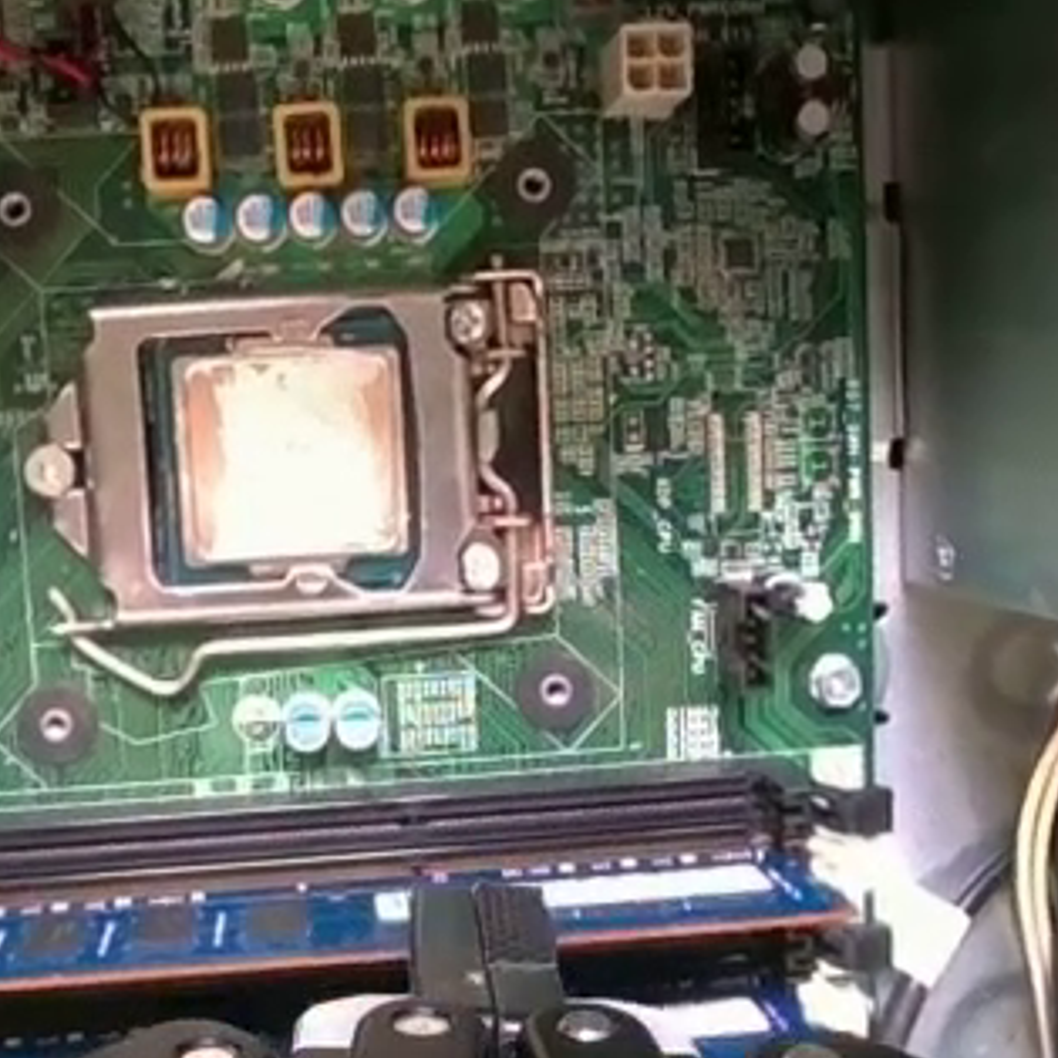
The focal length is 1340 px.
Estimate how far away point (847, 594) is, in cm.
20.3
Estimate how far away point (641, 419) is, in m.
0.20
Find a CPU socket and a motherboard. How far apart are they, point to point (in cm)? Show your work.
CPU socket: at (267, 466), depth ≈ 19.1 cm
Motherboard: at (160, 281), depth ≈ 19.1 cm
Gap across the image ≈ 3.1 cm
Depth gap = 19.1 − 19.1 = 0.0 cm
Distance = √(gap across the image² + depth gap²) = √(3.1² + 0.0²) = 3.1 cm
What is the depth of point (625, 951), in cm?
18.8
